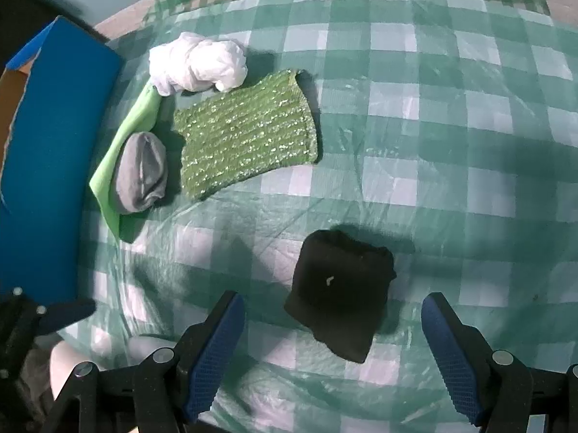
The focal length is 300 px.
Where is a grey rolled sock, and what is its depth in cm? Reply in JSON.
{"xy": [143, 173], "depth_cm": 18.2}
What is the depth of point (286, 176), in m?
0.193
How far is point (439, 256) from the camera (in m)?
0.173
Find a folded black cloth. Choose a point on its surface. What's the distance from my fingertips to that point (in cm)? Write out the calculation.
Where the fingertips would meet: pixel (336, 306), depth ≈ 12.9 cm
Folded black cloth: pixel (342, 292), depth ≈ 14.2 cm
Ahead = object depth - fingertip depth = 14.2 - 12.9 = 1.3 cm
Right of the fingertips ≈ 0.3 cm
Down from the fingertips ≈ -0.3 cm
Distance = √(ahead² + right² + down²) = √(1.3² + 0.3² + (-0.3)²) = 1.4 cm
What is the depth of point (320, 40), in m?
0.198
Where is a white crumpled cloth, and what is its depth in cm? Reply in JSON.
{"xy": [199, 64], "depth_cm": 17.3}
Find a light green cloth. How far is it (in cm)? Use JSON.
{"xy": [105, 177], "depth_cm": 17.2}
